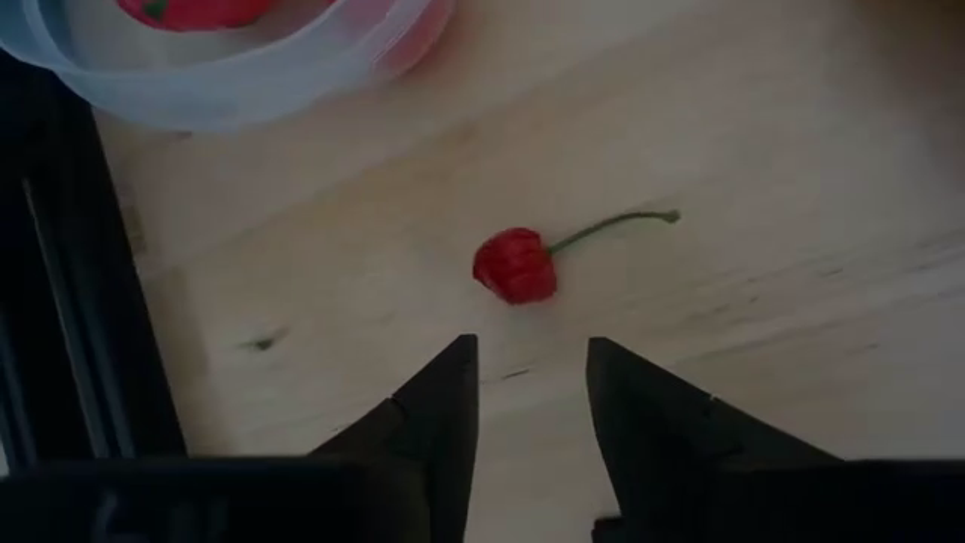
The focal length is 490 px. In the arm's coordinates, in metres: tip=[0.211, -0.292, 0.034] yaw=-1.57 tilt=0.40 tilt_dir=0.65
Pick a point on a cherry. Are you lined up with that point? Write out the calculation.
Cherry: pixel (514, 264)
Where the gripper would land: (553, 333)
Error right in the picture ≈ -0.009 m
Error up in the picture ≈ 0.021 m
Picture right, in the arm's axes = (cos(yaw), sin(yaw)) = (cos(-1.57), sin(-1.57)) = (0.001, -1.000)
Picture up, in the arm's axes = (-sin(yaw), cos(yaw)) = (1.000, 0.001)
Move = error right × picture right + error up × picture up = -0.009 × (0.001, -1.000) + 0.021 × (1.000, 0.001) = (0.021, 0.009) m
Target = tip + move = (0.211, -0.292) + (0.021, 0.009) = (0.232, -0.283) m
Distance to move = √(0.021² + 0.009²) = 0.023 m
Lined up (within 0.02 m)? 0.023 ≥ 0.02, so no
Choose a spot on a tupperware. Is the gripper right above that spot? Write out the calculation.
Tupperware: pixel (226, 92)
Where the gripper would land: (553, 333)
Error right in the picture ≈ -0.088 m
Error up in the picture ≈ 0.070 m
Picture right, in the arm's axes = (cos(yaw), sin(yaw)) = (cos(-1.57), sin(-1.57)) = (0.001, -1.000)
Picture up, in the arm's axes = (-sin(yaw), cos(yaw)) = (1.000, 0.001)
Move = error right × picture right + error up × picture up = -0.088 × (0.001, -1.000) + 0.070 × (1.000, 0.001) = (0.070, 0.088) m
Target = tip + move = (0.211, -0.292) + (0.070, 0.088) = (0.281, -0.204) m
Distance to move = √(0.070² + 0.088²) = 0.112 m
Lined up (within 0.02 m)? 0.112 ≥ 0.02, so no
